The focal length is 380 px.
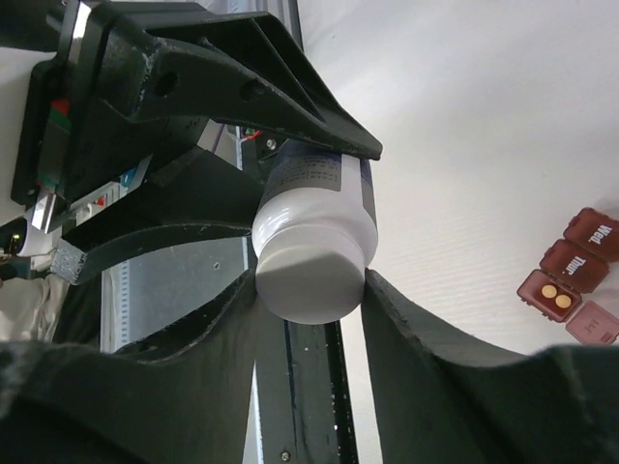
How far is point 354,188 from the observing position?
146 millimetres

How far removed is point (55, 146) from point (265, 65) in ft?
0.272

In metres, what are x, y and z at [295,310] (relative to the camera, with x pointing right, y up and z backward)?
(-0.007, -0.028, -0.137)

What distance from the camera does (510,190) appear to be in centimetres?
33.6

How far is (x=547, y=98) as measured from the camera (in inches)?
12.81

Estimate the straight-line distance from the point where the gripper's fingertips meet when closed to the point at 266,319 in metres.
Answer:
0.364

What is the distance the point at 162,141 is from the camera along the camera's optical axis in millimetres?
155

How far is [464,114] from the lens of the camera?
37.0cm

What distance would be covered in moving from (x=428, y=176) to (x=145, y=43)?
340 mm

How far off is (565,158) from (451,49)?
0.162 meters

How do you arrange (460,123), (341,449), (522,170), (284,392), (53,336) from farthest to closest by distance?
(53,336), (284,392), (341,449), (460,123), (522,170)

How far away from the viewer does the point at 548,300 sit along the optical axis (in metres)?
0.289

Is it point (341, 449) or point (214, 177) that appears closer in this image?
point (214, 177)

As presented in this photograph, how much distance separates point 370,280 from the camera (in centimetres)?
12.8

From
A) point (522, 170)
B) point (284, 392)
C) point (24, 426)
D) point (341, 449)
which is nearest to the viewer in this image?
point (24, 426)

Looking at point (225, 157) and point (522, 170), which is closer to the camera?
point (522, 170)

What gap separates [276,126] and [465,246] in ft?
0.893

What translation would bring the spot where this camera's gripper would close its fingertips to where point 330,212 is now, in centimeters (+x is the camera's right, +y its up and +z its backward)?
(0.7, 2.5, 1.5)

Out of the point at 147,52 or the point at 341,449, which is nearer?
the point at 147,52

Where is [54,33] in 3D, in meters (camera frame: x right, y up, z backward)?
(-0.069, 0.054, -0.100)

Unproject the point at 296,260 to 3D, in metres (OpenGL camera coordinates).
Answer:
(-0.006, -0.009, -0.124)

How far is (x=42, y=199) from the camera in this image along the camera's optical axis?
121mm

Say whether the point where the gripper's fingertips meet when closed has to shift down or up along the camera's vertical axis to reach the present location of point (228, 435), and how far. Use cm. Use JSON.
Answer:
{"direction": "down", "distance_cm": 3.4}

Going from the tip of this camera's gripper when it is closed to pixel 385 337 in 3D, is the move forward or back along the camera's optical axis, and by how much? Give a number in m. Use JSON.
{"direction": "back", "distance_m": 0.050}

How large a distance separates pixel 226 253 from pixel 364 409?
0.292 metres

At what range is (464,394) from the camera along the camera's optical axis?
4.9cm
